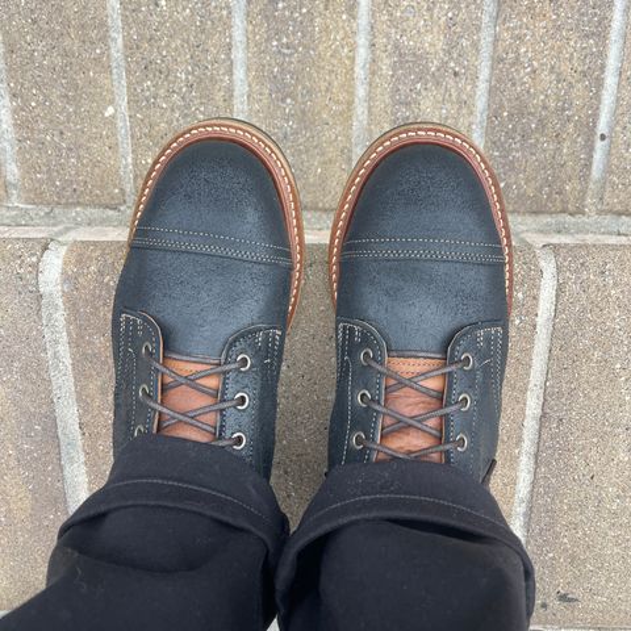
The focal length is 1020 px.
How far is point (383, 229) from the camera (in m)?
0.66
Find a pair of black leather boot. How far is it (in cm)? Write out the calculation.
Pixel: (376, 278)
Opposite edges: (116, 293), (506, 305)
Apparent size = √((506 − 116)² + (305 − 293)²) = 390 px
True size ≈ 25.0 cm
Depth = focal length × true size / apparent size = 1020 × 25.0 / 390 = 65.4 cm
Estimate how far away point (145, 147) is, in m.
0.68
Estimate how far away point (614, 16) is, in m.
0.65
